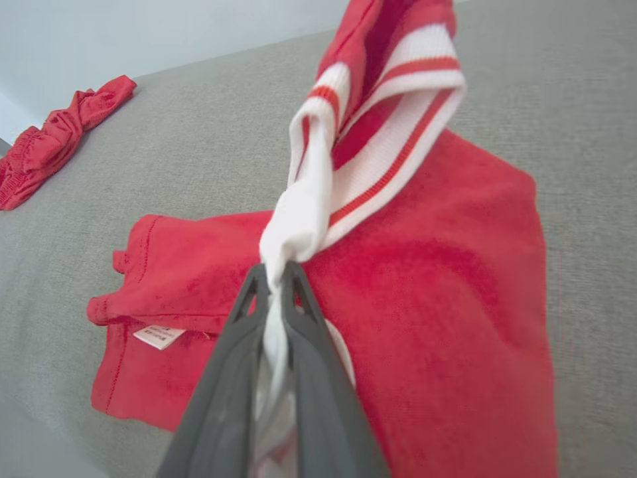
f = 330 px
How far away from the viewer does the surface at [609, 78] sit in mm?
223

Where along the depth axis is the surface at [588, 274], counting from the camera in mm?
166

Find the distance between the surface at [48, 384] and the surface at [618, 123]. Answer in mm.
457

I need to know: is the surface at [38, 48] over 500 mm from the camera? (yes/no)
Yes

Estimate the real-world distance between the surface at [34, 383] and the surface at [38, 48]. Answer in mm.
882

